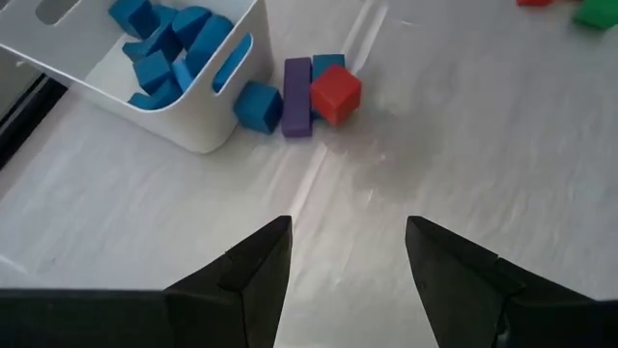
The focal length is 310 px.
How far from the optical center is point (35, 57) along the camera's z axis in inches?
10.93

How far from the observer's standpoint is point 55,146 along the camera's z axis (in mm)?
304

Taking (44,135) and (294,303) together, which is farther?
(44,135)

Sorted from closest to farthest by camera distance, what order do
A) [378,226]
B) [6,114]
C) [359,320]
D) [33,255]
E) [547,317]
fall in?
[547,317]
[359,320]
[378,226]
[33,255]
[6,114]

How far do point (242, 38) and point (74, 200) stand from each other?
21.0cm

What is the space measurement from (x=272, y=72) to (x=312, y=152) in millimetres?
98

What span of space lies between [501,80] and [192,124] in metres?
0.266

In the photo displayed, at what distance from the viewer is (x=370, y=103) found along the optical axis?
282mm

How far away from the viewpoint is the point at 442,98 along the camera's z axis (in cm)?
27.7

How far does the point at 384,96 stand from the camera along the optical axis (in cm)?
28.4

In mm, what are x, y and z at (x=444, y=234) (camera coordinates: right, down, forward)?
(38, 16, 88)

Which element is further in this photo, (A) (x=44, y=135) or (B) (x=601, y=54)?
(A) (x=44, y=135)

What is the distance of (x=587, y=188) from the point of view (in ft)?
0.772

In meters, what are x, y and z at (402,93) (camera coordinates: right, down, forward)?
(0.082, -0.076, 0.283)

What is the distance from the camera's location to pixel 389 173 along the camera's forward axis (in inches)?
10.12

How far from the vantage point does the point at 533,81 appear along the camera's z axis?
0.895ft

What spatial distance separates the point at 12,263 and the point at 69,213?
0.059 m
